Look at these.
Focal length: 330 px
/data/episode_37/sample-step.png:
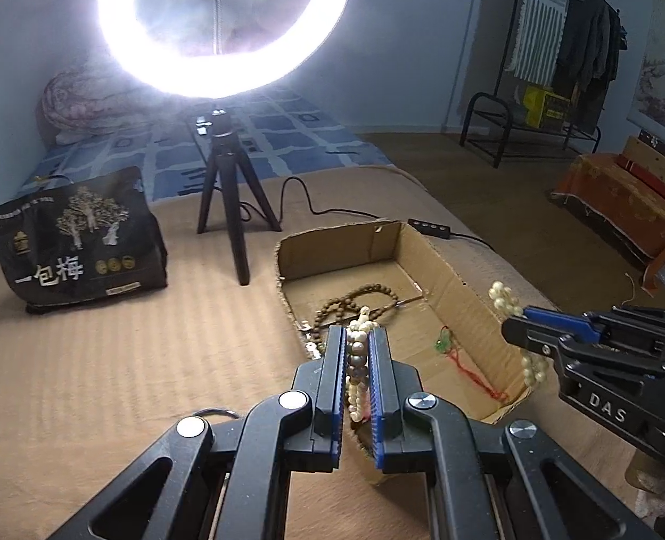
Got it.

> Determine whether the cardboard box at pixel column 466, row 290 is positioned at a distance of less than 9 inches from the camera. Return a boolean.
False
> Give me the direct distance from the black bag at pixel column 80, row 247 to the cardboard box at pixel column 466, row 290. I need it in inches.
17.2
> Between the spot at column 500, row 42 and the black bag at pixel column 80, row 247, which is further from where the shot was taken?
spot at column 500, row 42
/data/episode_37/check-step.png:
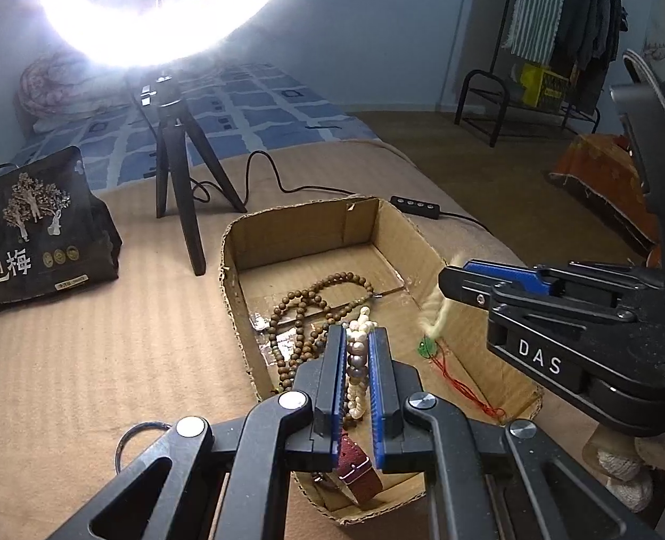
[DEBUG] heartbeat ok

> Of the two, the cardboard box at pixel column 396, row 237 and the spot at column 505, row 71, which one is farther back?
spot at column 505, row 71
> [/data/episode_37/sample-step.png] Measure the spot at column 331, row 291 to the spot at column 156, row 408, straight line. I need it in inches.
9.1
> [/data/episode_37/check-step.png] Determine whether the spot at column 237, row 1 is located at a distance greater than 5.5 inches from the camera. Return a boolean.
True
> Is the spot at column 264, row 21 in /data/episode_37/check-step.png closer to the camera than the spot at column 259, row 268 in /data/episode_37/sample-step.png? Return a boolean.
False
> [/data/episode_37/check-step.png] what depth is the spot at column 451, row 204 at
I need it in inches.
18.6
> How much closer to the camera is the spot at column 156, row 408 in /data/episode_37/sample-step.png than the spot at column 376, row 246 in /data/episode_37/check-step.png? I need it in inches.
4.2
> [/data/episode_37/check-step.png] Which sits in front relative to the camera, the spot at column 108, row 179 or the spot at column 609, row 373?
spot at column 609, row 373
